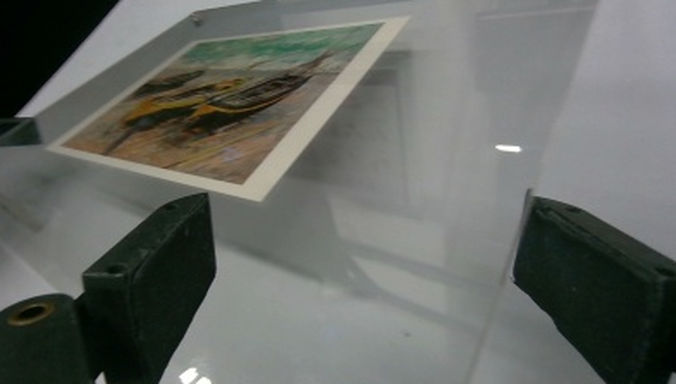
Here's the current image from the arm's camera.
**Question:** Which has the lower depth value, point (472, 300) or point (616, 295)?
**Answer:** point (616, 295)

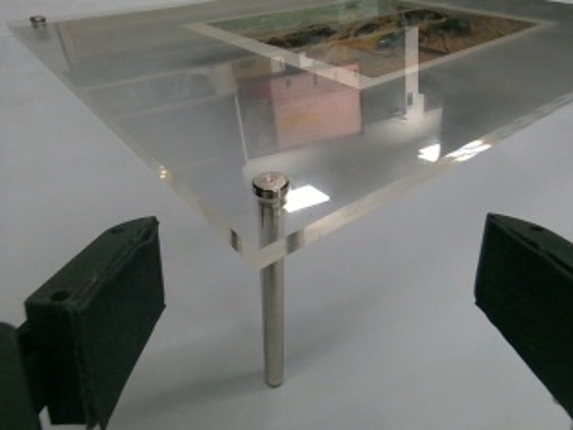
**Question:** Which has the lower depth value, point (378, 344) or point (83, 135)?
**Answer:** point (378, 344)

